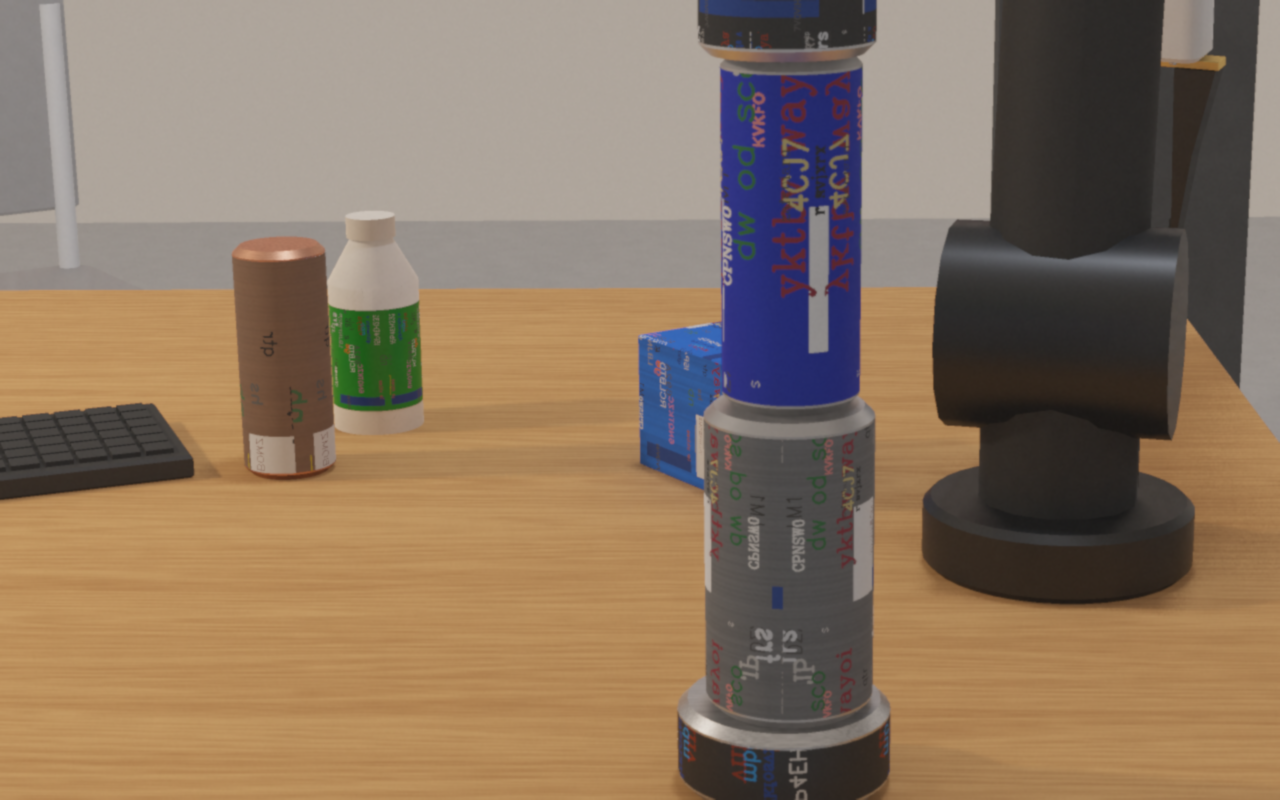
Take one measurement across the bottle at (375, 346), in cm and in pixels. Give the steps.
Physical span ≈ 13.7 cm
Edges: (369, 211), (380, 434)
Apparent span = √((380 − 369)² + (434 − 211)²) = 223 px
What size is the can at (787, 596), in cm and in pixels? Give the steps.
Physical span ≈ 12.2 cm
Edges: (787, 727), (789, 417)
Apparent span = √((789 − 787)² + (727 − 417)²) = 310 px
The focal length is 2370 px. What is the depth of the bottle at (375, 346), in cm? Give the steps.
Depth = focal length × physical span / apparent span = 2370 × 13.7 / 223 = 145.6 cm
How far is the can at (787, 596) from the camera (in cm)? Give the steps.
Depth = focal length × physical span / apparent span = 2370 × 12.2 / 310 = 93.3 cm
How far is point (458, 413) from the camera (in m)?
1.50
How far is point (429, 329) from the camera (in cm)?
172.9
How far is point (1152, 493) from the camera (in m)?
1.20
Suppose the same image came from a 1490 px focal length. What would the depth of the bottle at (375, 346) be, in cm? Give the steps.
Depth = focal length × physical span / apparent span = 1490 × 13.7 / 223 = 91.5 cm
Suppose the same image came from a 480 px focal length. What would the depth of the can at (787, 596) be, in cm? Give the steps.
Depth = focal length × physical span / apparent span = 480 × 12.2 / 310 = 18.9 cm
